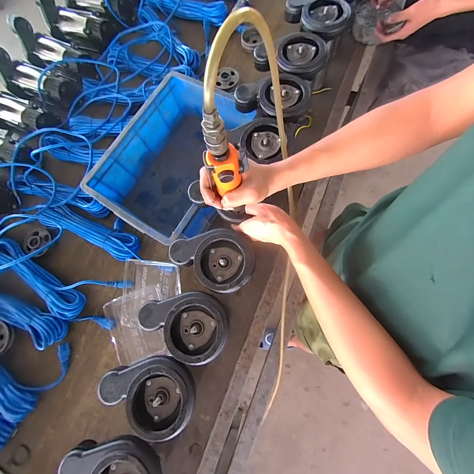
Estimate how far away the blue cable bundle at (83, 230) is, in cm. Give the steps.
Edges: (41, 211), (138, 253)
Real span ≈ 31.0 cm
Apparent span = sqrt((138 - 41)^2 + (253 - 211)^2) = 106 px
Focal length ≈ 220 px
Depth = focal length * real span / apparent span = 220 * 31.0 / 106 = 64.3 cm
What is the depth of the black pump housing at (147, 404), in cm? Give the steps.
Edges: (98, 399), (195, 399)
Real span ≈ 17.2 cm
Apparent span = 195 - 98 = 97 px
Depth = focal length * real span / apparent span = 220 * 17.2 / 97 = 39.0 cm
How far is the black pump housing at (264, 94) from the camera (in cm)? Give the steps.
Edges: (235, 89), (310, 99)
Real span ≈ 17.4 cm
Apparent span = sqrt((310 - 235)^2 + (99 - 89)^2) = 76 px
Depth = focal length * real span / apparent span = 220 * 17.4 / 76 = 50.4 cm
